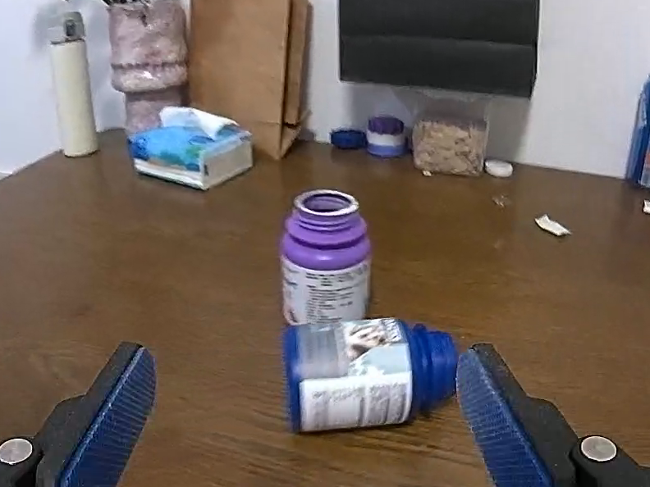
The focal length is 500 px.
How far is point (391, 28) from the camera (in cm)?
59.3
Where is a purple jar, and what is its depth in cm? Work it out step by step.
Pixel: (325, 235)
Edge pixels: (282, 258), (369, 254)
Span in the image = sqrt((369 - 282)^2 + (258 - 254)^2) = 87 px
Physical span ≈ 6.0 cm
Depth = focal length * physical span / span in the image = 500 * 6.0 / 87 = 34.5 cm
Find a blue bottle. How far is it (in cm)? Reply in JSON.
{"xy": [366, 372], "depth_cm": 25.7}
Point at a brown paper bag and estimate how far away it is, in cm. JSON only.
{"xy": [248, 25], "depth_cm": 70.3}
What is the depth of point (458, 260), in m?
0.467
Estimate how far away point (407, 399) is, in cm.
25.9
